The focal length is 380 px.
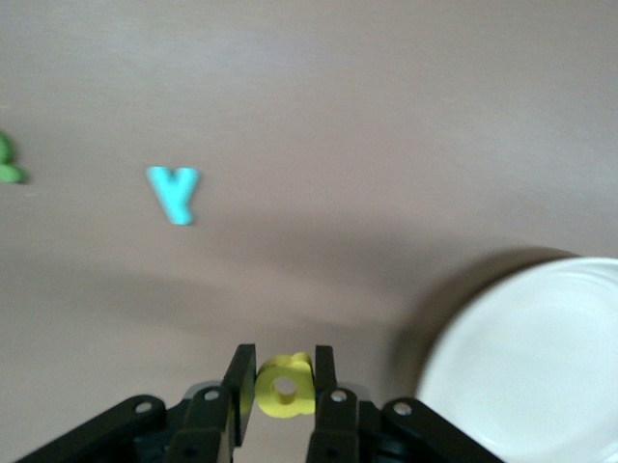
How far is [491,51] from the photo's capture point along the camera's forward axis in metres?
0.212

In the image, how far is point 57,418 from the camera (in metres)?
0.242

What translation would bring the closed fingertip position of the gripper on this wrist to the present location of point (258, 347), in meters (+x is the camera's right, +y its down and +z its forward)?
(-0.024, 0.015, 0.079)

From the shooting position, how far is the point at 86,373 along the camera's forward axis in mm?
236

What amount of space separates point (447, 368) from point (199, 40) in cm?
24.9

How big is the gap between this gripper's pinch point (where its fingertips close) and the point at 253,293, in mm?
78

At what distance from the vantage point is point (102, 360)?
235mm

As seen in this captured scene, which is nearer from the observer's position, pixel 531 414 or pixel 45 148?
pixel 45 148

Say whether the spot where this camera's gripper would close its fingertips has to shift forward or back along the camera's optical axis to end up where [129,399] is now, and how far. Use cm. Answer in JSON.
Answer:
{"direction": "back", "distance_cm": 5.1}

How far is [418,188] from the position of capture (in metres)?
0.227

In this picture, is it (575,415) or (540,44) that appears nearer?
(540,44)

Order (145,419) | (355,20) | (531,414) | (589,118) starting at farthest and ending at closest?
(531,414) → (589,118) → (355,20) → (145,419)

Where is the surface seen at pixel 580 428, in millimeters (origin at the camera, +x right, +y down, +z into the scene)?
(199, 145, 274)

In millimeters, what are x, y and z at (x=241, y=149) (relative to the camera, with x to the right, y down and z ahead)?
(-40, -47, 213)

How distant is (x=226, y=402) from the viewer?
4.52 inches

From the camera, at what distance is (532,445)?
0.274 metres

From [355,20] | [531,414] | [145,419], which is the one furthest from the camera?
[531,414]

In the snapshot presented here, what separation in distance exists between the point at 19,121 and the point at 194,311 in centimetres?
14.2

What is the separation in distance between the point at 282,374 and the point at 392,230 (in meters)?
0.118

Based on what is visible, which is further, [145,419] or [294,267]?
[294,267]

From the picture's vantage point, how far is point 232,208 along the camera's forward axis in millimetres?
220

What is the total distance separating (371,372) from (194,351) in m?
0.118

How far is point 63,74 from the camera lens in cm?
19.7

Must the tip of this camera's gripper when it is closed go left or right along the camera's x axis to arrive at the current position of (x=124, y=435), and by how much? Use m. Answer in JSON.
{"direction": "left", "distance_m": 0.039}

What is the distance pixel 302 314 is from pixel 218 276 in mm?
58

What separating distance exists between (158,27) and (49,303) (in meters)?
0.173

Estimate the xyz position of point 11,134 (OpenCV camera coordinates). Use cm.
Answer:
(-16.3, -5.4, 20.1)
